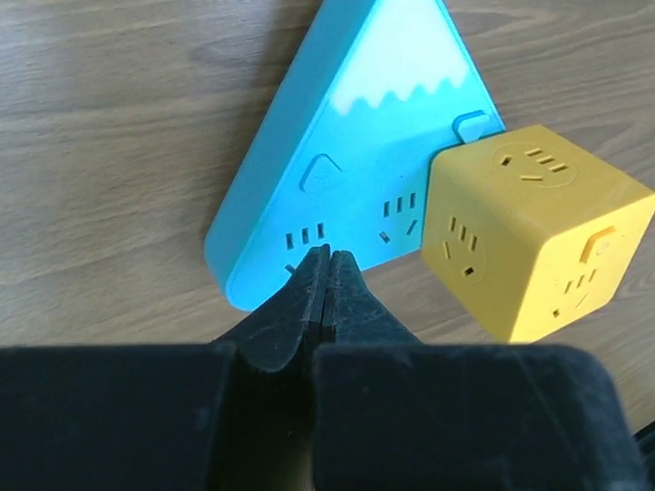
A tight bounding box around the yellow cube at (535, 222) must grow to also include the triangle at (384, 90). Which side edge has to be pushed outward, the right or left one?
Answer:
left
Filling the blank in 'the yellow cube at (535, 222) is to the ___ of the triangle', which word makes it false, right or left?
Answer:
left
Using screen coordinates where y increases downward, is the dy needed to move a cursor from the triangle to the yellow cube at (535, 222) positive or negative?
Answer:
positive
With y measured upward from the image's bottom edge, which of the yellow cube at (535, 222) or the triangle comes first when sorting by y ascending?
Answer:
the yellow cube
